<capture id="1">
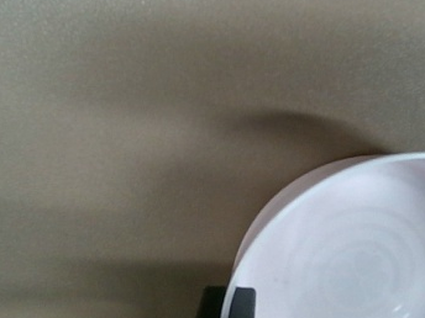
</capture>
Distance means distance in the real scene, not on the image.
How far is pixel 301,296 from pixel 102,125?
91mm
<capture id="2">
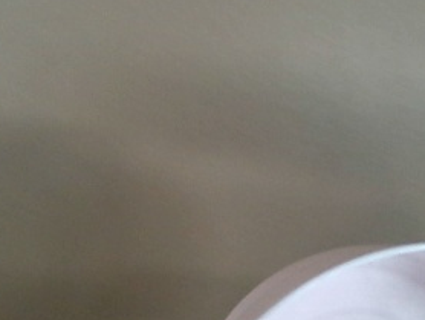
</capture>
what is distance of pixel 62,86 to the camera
265mm
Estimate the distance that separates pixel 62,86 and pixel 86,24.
28mm
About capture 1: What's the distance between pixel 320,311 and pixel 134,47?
112mm
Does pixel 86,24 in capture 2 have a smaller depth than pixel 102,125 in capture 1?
No
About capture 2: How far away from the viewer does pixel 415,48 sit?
297mm
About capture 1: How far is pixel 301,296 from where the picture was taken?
169mm
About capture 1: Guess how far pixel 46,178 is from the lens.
161mm
